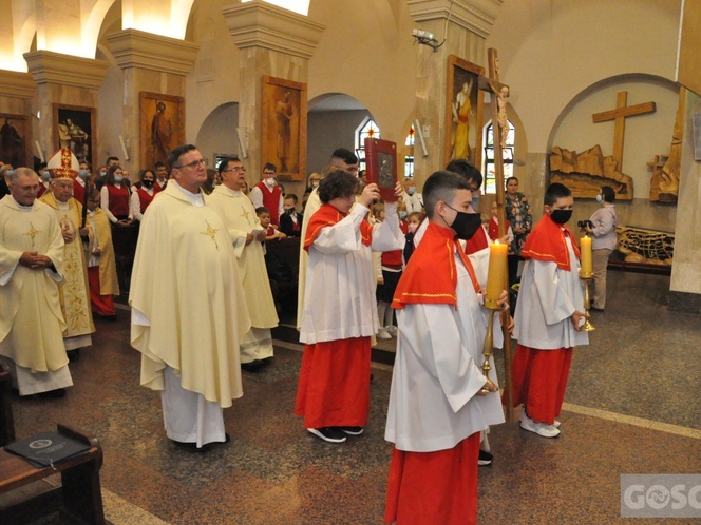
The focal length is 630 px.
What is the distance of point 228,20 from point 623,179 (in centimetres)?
825

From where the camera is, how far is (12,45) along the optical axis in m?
18.0

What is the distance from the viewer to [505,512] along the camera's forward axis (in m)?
3.31

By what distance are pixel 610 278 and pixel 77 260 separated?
29.5 feet

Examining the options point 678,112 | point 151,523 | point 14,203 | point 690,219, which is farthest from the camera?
point 678,112

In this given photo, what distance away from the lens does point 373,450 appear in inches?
162

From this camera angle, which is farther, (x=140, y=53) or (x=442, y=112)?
(x=140, y=53)

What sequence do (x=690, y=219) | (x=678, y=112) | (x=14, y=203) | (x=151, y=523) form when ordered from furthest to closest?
(x=678, y=112) > (x=690, y=219) > (x=14, y=203) > (x=151, y=523)

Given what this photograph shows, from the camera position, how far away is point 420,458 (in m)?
2.76

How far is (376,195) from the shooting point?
3.69 m

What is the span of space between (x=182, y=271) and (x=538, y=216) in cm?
1095

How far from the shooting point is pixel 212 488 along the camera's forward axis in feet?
11.8

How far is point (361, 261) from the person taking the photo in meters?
4.39

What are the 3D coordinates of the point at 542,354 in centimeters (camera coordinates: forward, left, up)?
(429, -132, -64)

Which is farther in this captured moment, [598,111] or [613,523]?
[598,111]

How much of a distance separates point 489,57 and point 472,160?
493 centimetres

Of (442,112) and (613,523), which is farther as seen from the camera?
(442,112)

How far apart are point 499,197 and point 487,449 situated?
1.58 meters

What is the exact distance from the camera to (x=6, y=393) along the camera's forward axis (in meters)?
3.97

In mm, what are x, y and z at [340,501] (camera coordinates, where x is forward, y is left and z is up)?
(3446, 54, -1313)

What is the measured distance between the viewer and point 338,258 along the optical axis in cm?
430

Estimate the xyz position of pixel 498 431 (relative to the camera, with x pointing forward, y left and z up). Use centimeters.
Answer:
(441, -105, -120)

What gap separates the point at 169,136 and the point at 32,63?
3771 mm
